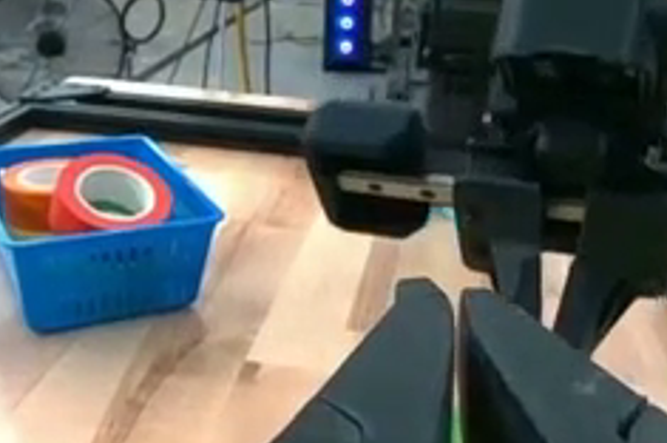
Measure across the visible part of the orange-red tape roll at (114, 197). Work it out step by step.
Actual size ≈ 5.9 cm
Edges: (55, 193), (168, 193)
Size in the image = 168 - 55 = 113 px
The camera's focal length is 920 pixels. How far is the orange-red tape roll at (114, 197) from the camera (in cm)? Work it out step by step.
Depth = focal length * actual size / size in the image = 920 * 5.9 / 113 = 48.0 cm
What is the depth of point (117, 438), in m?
0.374
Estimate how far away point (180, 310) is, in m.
0.470
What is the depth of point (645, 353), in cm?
47.0
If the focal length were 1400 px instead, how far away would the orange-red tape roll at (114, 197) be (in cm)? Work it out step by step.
Depth = focal length * actual size / size in the image = 1400 * 5.9 / 113 = 73.1 cm
